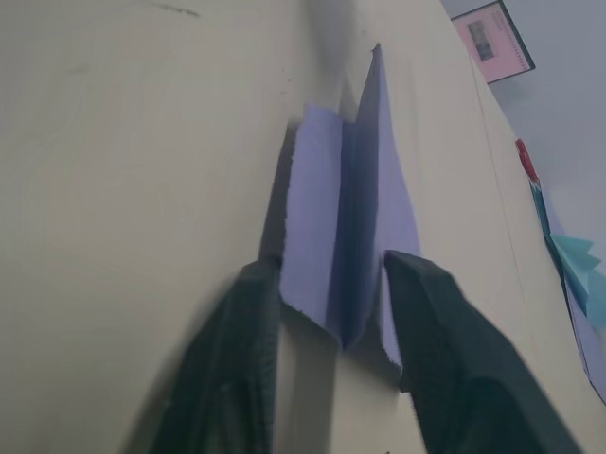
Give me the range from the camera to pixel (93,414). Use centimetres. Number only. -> 6.4
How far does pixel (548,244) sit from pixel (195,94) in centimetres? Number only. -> 61.6
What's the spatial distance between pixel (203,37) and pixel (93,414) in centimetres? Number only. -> 10.5
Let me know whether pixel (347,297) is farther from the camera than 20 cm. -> no
